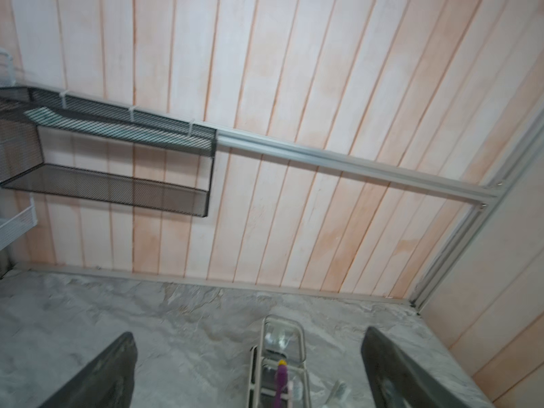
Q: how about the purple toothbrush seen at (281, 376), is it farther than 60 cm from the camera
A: Nope.
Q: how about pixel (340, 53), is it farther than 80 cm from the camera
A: Nope.
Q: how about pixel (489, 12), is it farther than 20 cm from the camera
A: Yep.
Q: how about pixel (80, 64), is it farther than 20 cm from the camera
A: Yep.
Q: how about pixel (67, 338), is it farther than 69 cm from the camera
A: Nope.
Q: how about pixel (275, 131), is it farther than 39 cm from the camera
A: Yep.
